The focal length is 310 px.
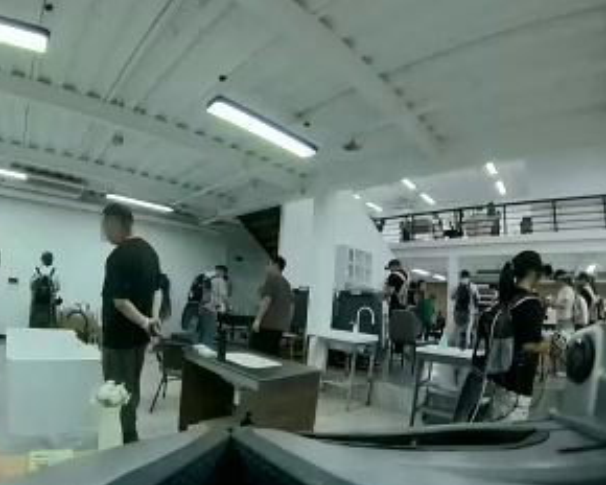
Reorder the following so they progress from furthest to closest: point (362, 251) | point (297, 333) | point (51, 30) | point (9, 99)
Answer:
point (362, 251) > point (297, 333) > point (9, 99) > point (51, 30)

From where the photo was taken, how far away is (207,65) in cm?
225.2

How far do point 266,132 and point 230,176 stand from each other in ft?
6.10

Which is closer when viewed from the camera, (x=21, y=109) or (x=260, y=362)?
(x=260, y=362)

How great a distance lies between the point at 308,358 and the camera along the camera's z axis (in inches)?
143.04

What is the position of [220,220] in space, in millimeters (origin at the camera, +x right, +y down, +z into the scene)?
(-1279, -362, 4845)

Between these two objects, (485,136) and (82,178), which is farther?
(82,178)

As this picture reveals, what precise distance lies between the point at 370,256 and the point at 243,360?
3.46 m

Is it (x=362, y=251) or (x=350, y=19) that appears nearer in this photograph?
(x=350, y=19)

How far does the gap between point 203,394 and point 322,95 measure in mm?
2557

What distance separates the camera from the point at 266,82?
2496mm

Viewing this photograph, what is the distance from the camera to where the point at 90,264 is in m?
4.46

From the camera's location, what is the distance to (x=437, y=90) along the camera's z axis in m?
2.53

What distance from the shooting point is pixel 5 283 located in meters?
3.45

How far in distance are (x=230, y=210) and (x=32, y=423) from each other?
3.74 metres

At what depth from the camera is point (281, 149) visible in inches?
144.98

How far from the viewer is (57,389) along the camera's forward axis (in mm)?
1563

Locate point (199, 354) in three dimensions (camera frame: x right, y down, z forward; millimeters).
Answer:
(-603, 674, 1739)

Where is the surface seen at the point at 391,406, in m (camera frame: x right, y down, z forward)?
(1.026, 1.738, 3.208)

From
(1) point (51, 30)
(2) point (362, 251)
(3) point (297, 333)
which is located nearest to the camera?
(1) point (51, 30)

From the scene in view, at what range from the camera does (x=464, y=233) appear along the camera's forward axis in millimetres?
4583

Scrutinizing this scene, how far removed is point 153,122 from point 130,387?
252.2 centimetres

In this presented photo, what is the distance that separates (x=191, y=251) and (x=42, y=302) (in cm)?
225.3
